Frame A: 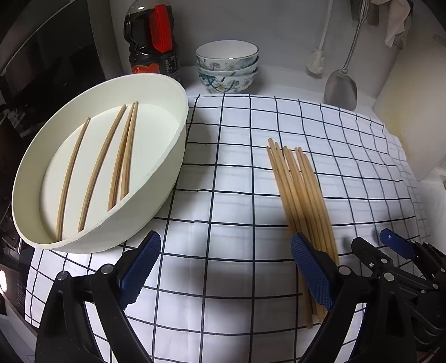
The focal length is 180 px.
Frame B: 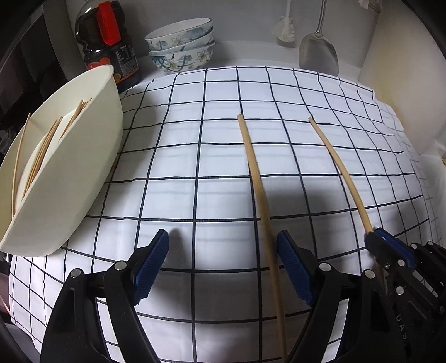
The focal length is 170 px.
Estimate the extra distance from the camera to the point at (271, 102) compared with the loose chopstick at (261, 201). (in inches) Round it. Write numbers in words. Three inches.
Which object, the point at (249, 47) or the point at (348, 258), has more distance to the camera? The point at (249, 47).
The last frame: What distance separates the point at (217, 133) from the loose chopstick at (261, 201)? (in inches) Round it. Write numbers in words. Three inches.
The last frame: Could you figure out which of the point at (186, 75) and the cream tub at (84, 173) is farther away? The point at (186, 75).
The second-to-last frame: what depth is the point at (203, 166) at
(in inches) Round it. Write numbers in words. Nine inches.
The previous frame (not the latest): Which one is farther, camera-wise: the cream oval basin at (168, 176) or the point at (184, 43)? The point at (184, 43).
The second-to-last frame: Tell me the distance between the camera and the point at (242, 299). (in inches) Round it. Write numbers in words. Six inches.
